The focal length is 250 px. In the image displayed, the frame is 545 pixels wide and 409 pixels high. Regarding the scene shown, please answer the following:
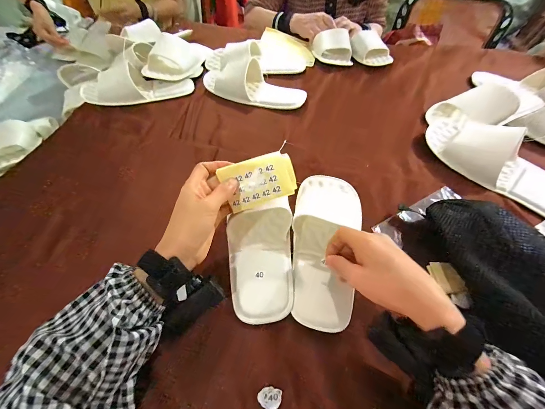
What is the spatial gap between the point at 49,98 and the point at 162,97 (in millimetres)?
461

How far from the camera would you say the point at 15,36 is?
821 millimetres

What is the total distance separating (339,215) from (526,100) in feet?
1.860

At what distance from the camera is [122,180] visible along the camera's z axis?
58.3 centimetres

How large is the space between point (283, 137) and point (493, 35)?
1178mm

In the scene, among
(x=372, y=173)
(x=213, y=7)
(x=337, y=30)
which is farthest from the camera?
(x=213, y=7)

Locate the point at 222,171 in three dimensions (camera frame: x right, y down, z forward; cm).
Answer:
(-6.4, -4.2, 31.3)

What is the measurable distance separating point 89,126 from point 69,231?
0.244m

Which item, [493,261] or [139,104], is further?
[139,104]

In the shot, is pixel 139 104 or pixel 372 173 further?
pixel 139 104

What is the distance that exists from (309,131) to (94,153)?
1.488 feet

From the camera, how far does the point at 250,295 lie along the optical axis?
0.305m

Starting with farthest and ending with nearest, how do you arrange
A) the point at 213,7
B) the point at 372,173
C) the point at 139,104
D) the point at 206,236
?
the point at 213,7 > the point at 139,104 > the point at 372,173 > the point at 206,236

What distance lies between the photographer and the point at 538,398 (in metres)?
0.174

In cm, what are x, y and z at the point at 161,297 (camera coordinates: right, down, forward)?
(-11.5, 9.7, 25.6)

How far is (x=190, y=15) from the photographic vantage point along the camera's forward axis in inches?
47.27

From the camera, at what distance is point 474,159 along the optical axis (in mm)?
426

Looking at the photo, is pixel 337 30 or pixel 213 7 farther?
pixel 213 7

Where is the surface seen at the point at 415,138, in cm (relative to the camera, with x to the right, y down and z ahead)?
(29.1, -13.4, 49.7)

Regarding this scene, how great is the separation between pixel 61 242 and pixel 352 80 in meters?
0.808

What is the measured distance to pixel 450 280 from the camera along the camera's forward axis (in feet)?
1.071

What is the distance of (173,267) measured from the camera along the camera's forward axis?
257 millimetres

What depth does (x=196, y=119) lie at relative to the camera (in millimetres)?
524
